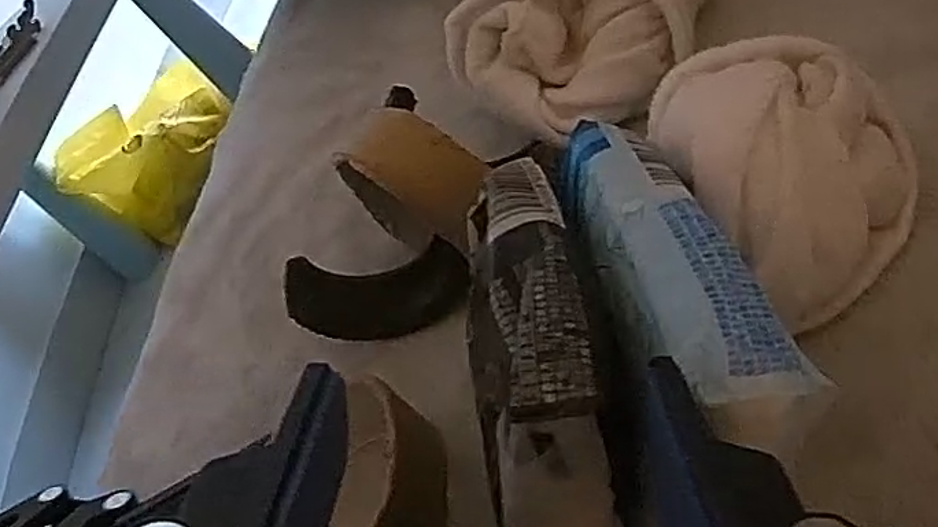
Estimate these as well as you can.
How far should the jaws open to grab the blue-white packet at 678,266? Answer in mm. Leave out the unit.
23
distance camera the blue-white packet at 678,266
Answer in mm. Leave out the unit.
124
